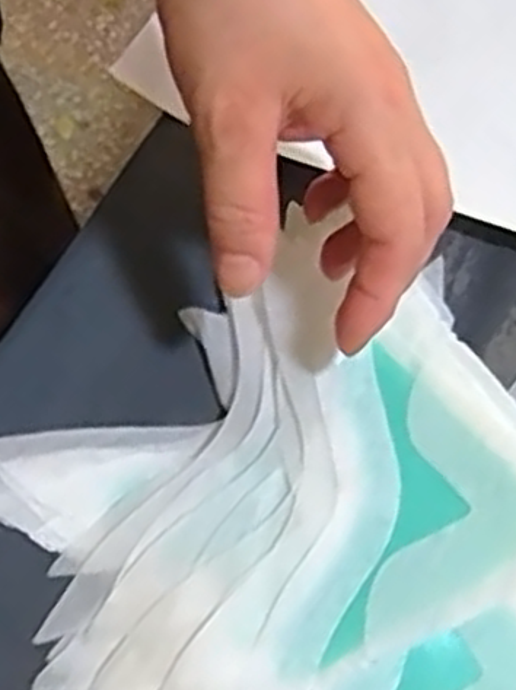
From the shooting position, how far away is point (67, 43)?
1494 millimetres

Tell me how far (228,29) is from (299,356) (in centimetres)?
13.1

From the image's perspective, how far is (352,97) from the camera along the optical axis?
0.940 feet

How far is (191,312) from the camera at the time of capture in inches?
15.79

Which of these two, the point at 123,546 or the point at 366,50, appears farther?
the point at 123,546

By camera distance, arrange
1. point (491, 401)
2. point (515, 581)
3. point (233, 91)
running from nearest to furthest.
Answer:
point (233, 91)
point (515, 581)
point (491, 401)

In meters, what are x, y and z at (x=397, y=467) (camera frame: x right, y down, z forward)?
(0.048, 0.042, 0.340)

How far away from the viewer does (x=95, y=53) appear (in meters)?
1.469

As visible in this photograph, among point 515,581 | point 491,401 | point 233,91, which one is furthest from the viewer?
point 491,401

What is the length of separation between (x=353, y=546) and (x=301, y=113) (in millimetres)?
144

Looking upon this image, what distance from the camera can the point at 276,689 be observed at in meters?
0.318

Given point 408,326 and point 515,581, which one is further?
point 408,326

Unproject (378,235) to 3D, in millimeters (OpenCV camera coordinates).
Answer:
(38, -34, 302)

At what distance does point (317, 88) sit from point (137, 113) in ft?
3.734

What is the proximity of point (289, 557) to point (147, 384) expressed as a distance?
0.098 meters

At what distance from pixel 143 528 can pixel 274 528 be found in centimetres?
5.1

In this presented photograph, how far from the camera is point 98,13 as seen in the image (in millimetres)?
1480

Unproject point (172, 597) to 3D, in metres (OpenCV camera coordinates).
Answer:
(-0.029, 0.085, 0.341)

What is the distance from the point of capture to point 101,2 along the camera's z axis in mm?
1493

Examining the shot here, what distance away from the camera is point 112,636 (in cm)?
35.2

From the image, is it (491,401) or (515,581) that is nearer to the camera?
(515,581)

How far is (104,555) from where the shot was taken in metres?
0.363

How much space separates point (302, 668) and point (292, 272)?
14.9 centimetres
